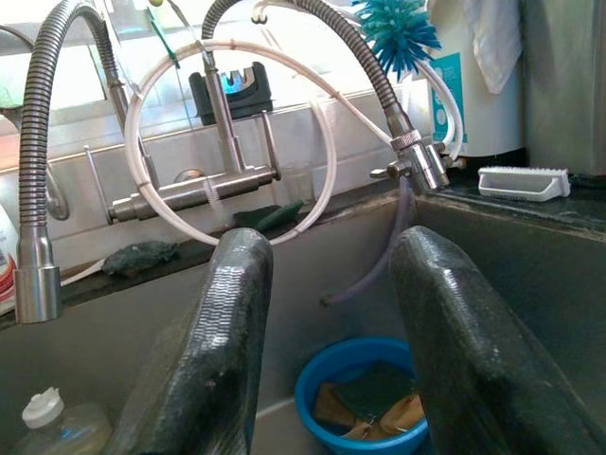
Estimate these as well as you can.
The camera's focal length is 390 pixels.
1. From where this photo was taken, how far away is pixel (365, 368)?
47.7 centimeters
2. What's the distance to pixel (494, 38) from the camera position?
38.3 centimeters
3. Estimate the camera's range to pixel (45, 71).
24.3 centimeters
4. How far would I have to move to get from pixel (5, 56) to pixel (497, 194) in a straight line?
49.7 centimeters
